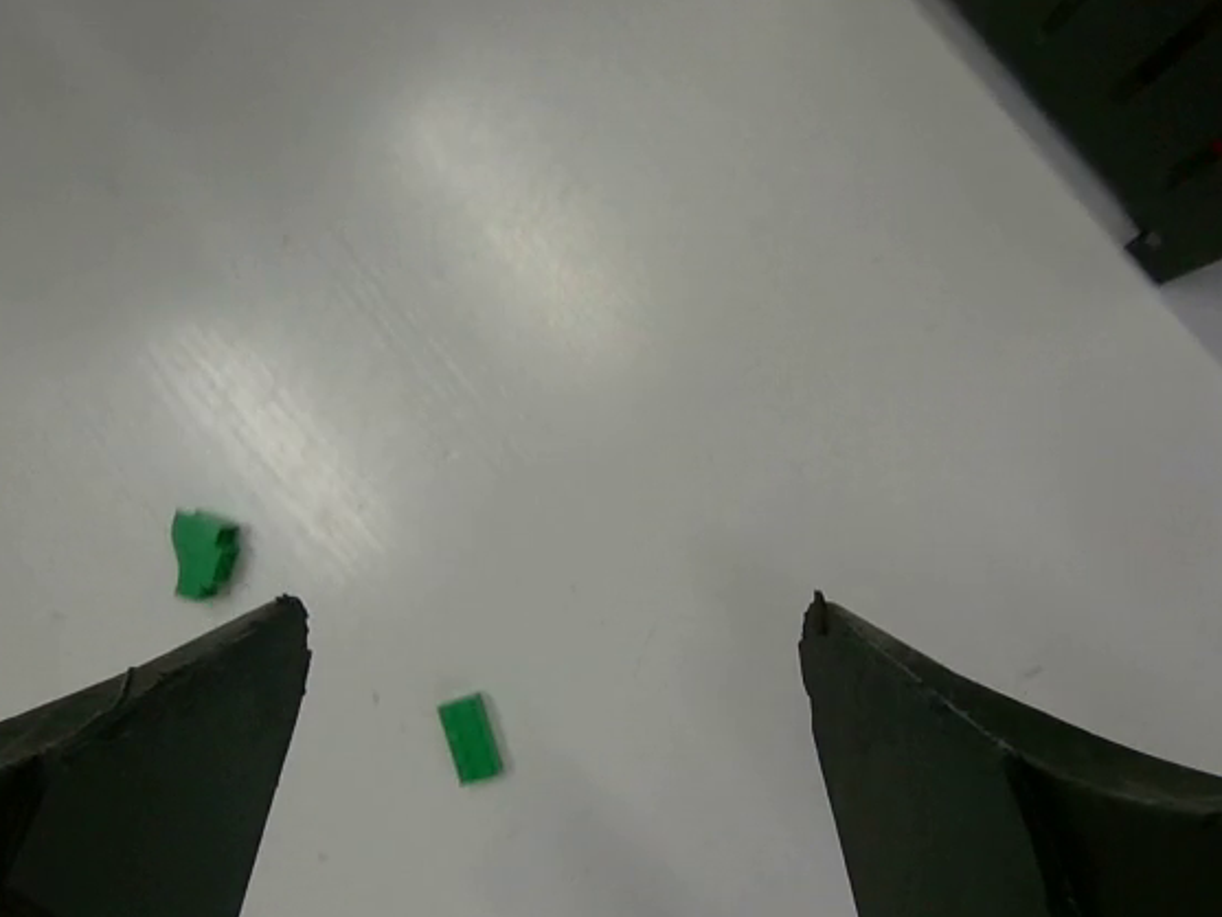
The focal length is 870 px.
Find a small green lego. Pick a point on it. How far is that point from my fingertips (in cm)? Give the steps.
Where the fingertips would meet: pixel (550, 617), depth ≈ 14.9 cm
Small green lego: pixel (205, 538), depth ≈ 33.3 cm
Forward = object depth - fingertip depth = 33.3 - 14.9 = 18.4 cm
Right of the fingertips ≈ -14.1 cm
Down from the fingertips ≈ -0.8 cm
Straight-line distance = √(forward² + right² + down²) = √(18.4² + (-14.1)² + (-0.8)²) = 23.2 cm
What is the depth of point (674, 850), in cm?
33.3
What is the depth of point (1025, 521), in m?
0.321
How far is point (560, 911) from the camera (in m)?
0.337
